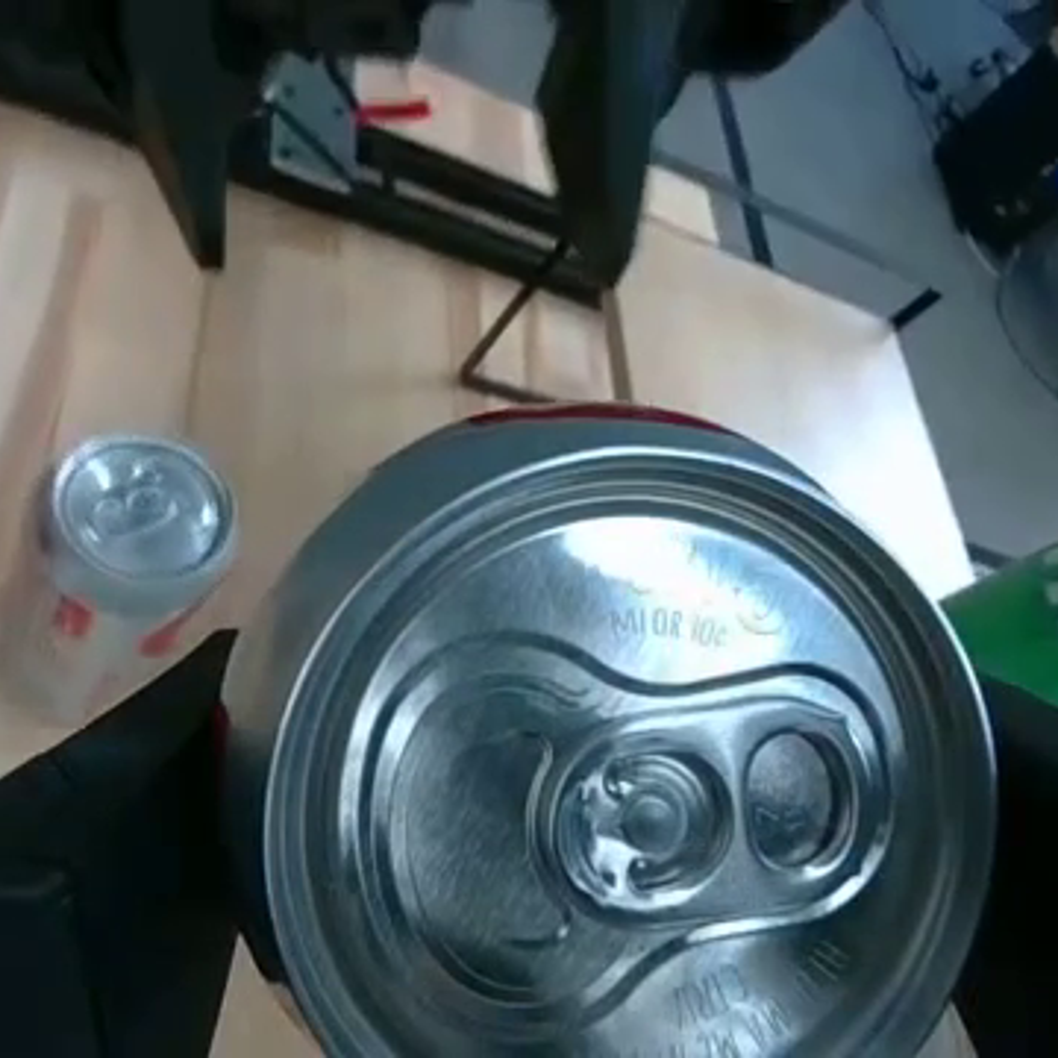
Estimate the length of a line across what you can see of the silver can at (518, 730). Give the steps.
Real span ≈ 6.0 cm
Edge pixels: (233, 730), (985, 730)
Apparent span = 985 − 233 = 752 px
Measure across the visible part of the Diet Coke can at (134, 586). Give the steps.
Real span ≈ 4.9 cm
Edge pixels: (30, 556), (197, 604)
Apparent span = √((197 − 30)² + (604 − 556)²) = 174 px
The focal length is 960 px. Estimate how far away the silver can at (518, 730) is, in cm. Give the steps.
Depth = focal length × real span / apparent span = 960 × 6.0 / 752 = 7.7 cm
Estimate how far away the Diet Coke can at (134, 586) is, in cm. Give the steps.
Depth = focal length × real span / apparent span = 960 × 4.9 / 174 = 27.0 cm
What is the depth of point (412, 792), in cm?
6.8
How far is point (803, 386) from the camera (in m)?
0.46
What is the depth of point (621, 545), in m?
0.07
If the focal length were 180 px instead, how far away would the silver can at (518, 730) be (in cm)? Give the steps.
Depth = focal length × real span / apparent span = 180 × 6.0 / 752 = 1.4 cm
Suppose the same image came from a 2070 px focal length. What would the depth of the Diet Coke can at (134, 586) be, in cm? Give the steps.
Depth = focal length × real span / apparent span = 2070 × 4.9 / 174 = 58.3 cm
